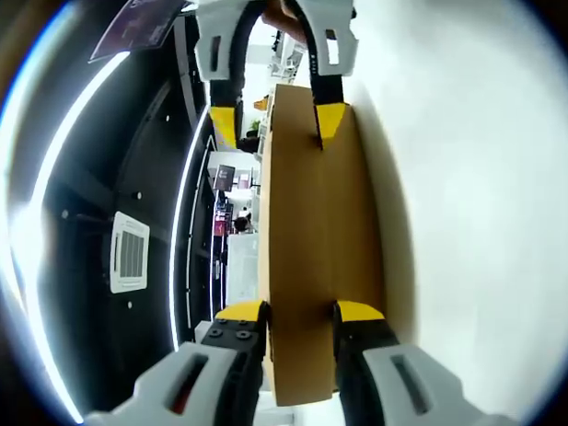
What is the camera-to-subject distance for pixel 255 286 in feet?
3.504

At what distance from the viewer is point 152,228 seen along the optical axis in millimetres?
2826

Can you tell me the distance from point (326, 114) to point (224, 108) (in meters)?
0.077

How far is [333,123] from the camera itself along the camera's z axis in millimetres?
134

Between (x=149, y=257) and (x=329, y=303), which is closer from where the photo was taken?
(x=329, y=303)

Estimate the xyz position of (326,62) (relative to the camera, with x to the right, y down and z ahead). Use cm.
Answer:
(2.6, -9.9, 9.6)

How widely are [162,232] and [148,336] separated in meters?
1.960

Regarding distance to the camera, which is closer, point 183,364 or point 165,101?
point 183,364

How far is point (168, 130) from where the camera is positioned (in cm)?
309.7

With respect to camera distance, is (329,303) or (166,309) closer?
(329,303)

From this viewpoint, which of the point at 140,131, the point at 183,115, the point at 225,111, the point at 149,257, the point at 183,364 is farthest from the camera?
the point at 183,115

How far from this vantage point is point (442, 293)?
0.258 feet

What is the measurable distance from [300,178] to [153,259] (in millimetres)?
3638

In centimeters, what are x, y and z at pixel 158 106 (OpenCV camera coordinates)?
(-234.5, -198.3, 261.3)

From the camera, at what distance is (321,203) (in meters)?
0.140

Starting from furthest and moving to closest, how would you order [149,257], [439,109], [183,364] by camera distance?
[149,257] > [439,109] > [183,364]

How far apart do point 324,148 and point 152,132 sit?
3638mm

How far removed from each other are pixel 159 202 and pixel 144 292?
1.621 meters

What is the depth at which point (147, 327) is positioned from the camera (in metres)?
2.220

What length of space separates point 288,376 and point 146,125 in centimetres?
362.7

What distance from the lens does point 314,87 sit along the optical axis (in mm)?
113

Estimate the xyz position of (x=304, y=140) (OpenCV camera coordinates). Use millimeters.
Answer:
(17, -62, 156)

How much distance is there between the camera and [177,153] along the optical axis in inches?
139.56
